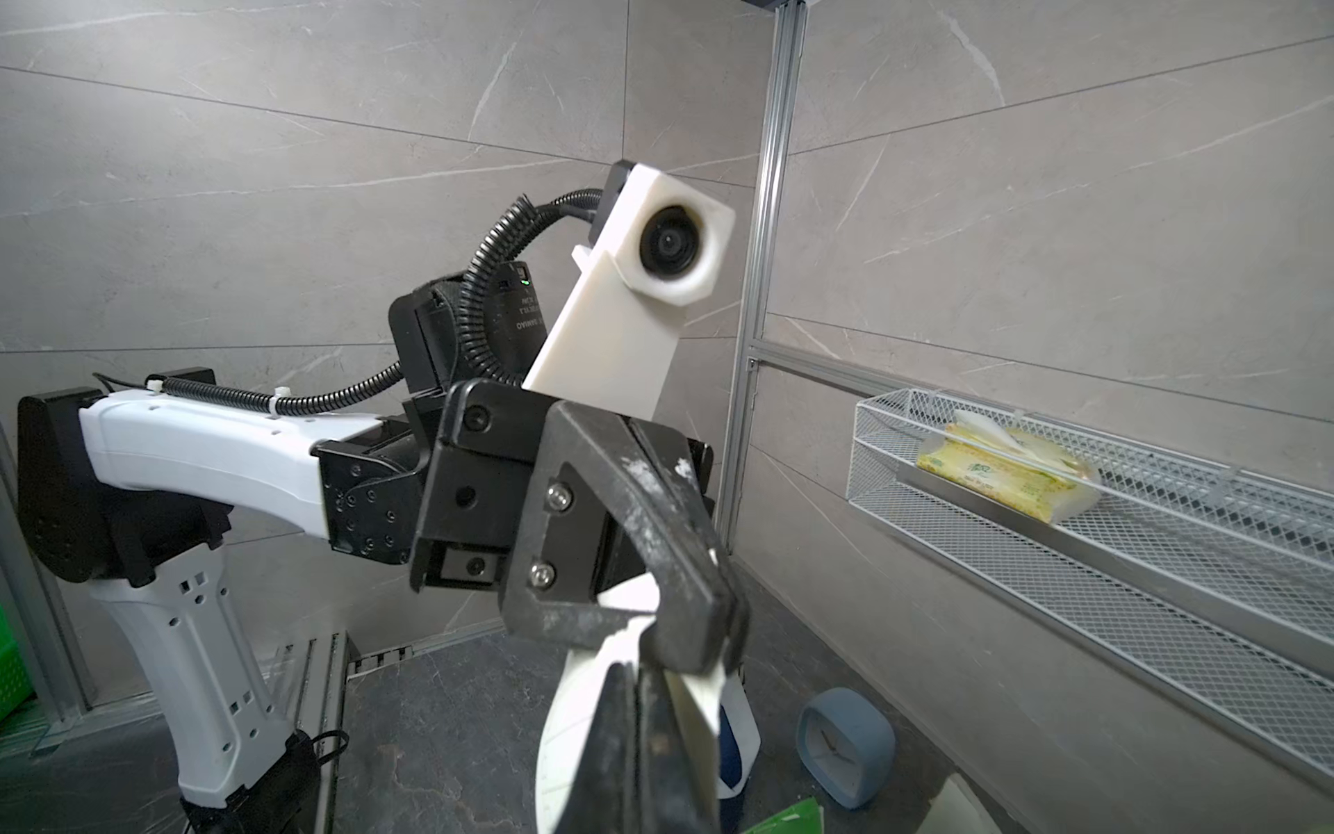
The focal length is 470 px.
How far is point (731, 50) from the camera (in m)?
0.763
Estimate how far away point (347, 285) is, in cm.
60.7
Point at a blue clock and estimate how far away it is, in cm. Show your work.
Pixel: (845, 744)
Endpoints: (812, 778), (880, 710)
Span in the image = √((880 − 812)² + (778 − 710)²) = 96 px
Real span ≈ 11.1 cm
Distance = focal length × real span ÷ span in the image = 470 × 11.1 ÷ 96 = 54.3 cm
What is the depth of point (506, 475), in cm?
13.5
